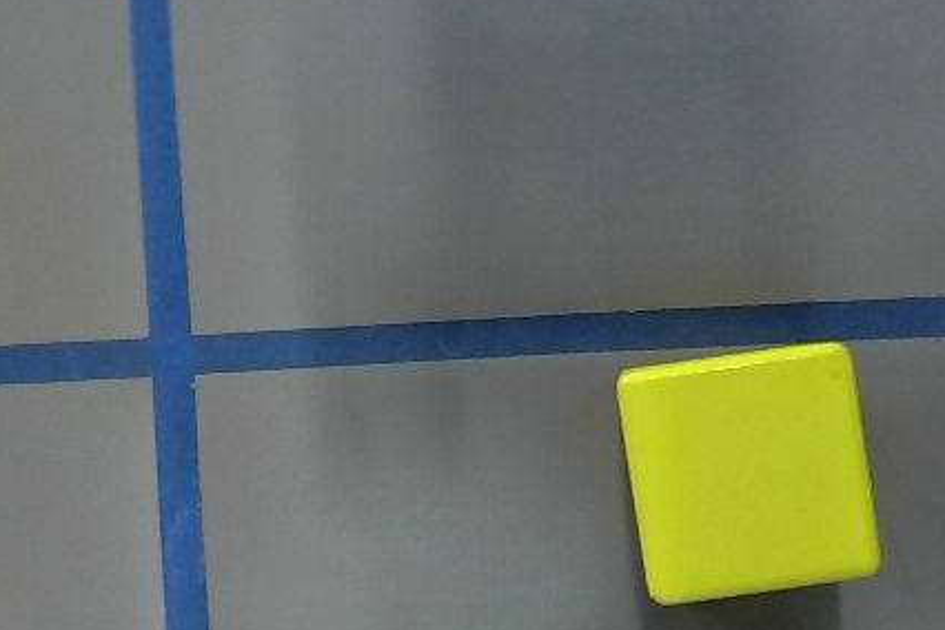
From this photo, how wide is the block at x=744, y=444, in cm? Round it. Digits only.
5
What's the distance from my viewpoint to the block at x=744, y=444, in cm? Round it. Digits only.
22
